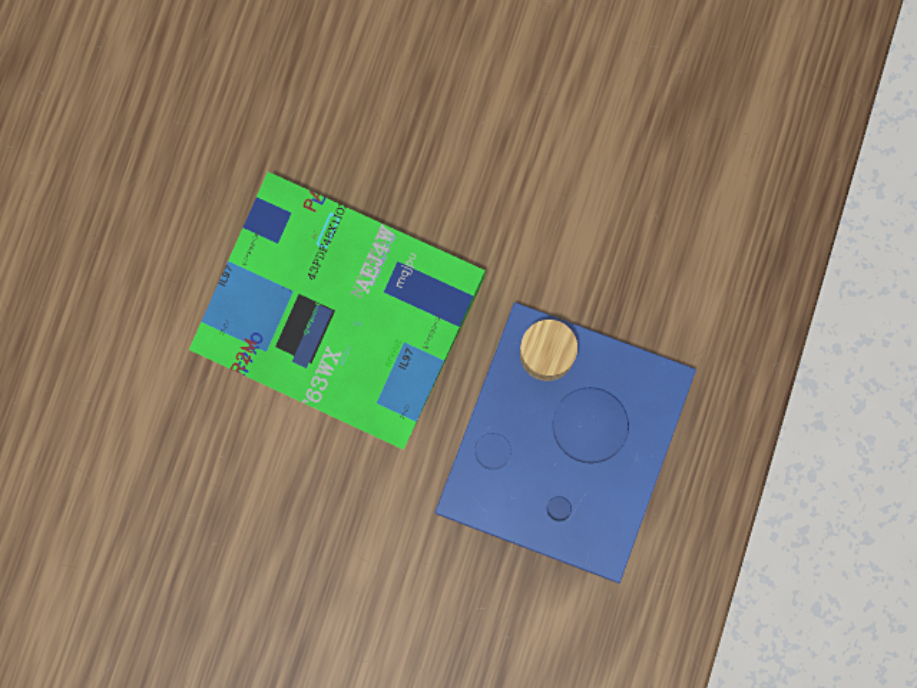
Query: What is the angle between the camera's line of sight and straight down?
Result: about 9 degrees
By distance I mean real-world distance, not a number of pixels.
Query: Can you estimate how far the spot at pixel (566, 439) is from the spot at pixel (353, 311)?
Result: about 13.2 centimeters
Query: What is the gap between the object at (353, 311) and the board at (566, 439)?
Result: about 2.1 centimeters
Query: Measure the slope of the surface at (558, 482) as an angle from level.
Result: about 0 degrees
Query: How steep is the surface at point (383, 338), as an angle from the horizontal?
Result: about 12 degrees
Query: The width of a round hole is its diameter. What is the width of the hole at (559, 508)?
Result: about 1.3 centimeters
